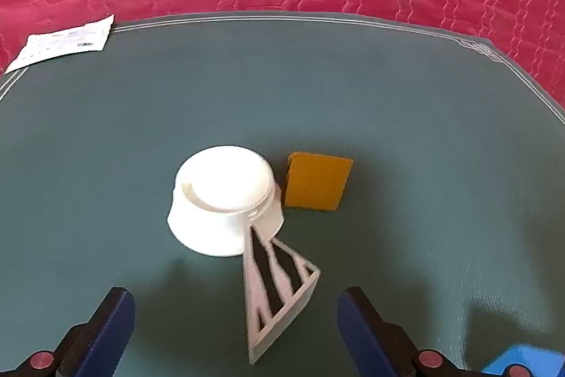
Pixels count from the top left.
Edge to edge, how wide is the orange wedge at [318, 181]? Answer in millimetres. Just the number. 33
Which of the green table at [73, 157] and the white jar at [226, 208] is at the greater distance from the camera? green table
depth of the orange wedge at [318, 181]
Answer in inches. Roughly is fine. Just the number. 7
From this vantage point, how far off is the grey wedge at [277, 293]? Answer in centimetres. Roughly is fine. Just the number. 12
